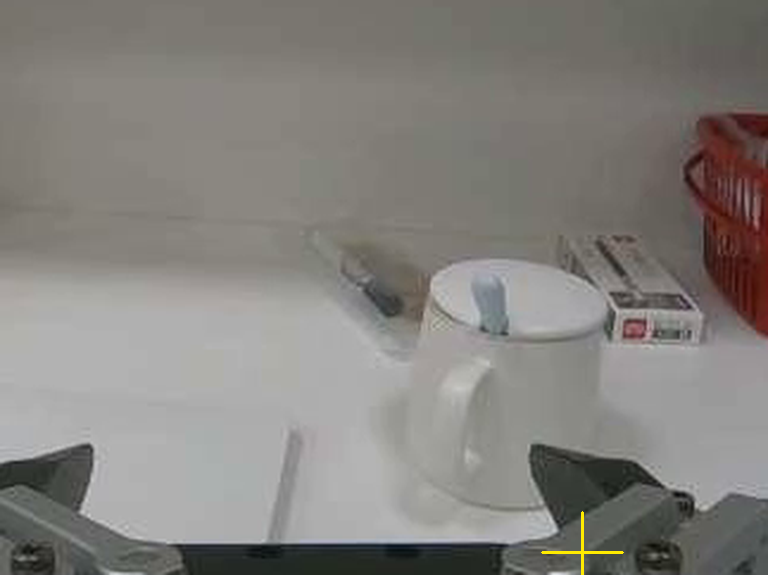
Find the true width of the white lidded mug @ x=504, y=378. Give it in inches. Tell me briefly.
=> I'd estimate 3.6 in.
